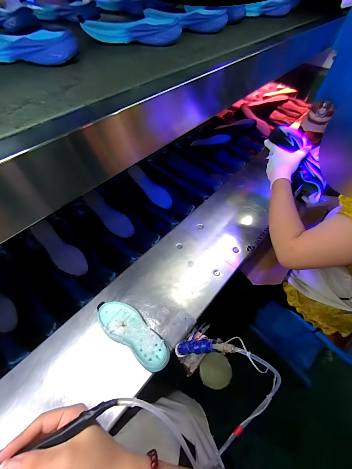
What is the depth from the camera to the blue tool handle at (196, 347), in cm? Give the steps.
Opposite edges: (177, 346), (215, 343)
Physical size across the view ~ 7.7 cm
Size in pixels = sqrt((215 - 177)**2 + (346 - 343)**2) = 38 px
Focal length ~ 210 px
Depth = focal length * physical size / size in pixels = 210 * 7.7 / 38 = 42.6 cm
